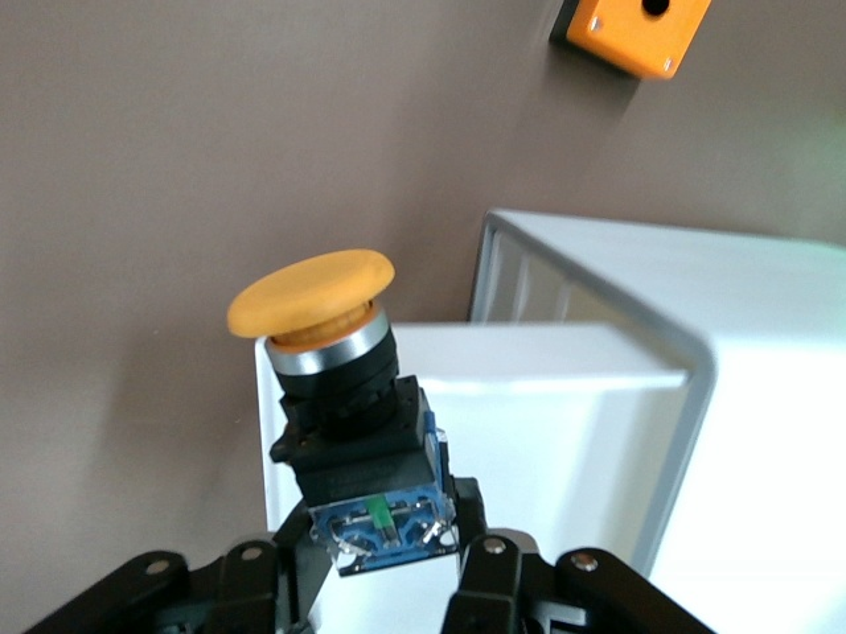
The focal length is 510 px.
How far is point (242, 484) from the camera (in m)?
0.51
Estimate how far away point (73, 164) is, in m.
0.37
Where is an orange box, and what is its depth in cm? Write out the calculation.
Pixel: (644, 38)
Edge pixels: (569, 39), (690, 39)
Span in the image = 690 − 569 = 121 px
Actual span ≈ 8.3 cm
Distance = focal length × actual span / span in the image = 510 × 8.3 / 121 = 35.0 cm
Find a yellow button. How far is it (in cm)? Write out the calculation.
Pixel: (315, 300)
Edge pixels: (236, 335), (393, 267)
Span in the image = √((393 − 236)² + (335 − 267)²) = 171 px
Actual span ≈ 3.9 cm
Distance = focal length × actual span / span in the image = 510 × 3.9 / 171 = 11.6 cm
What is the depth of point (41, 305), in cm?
40.3
